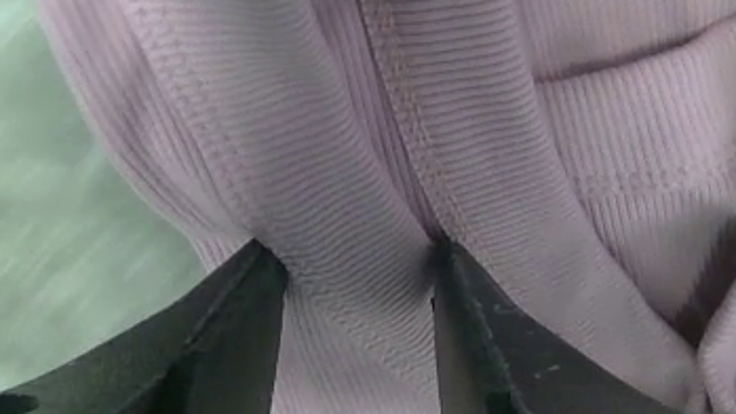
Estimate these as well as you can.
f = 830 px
1. my fingertips and the pink cloth at (671, 3): how far apart?
2.7 inches
